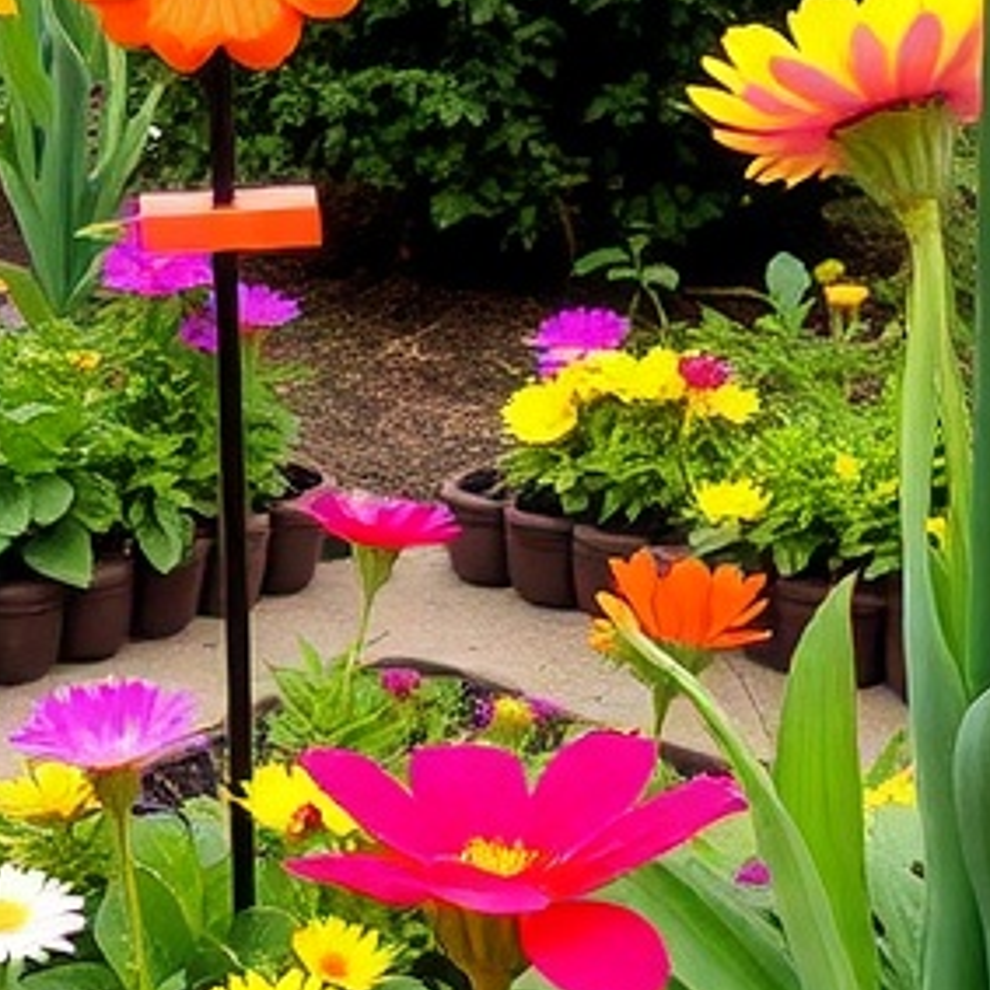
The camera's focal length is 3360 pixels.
(1) Check whether the distance from the camera to the black metal stake rod seen at (x=232, y=495) exceeds 3m.
Solution: No.
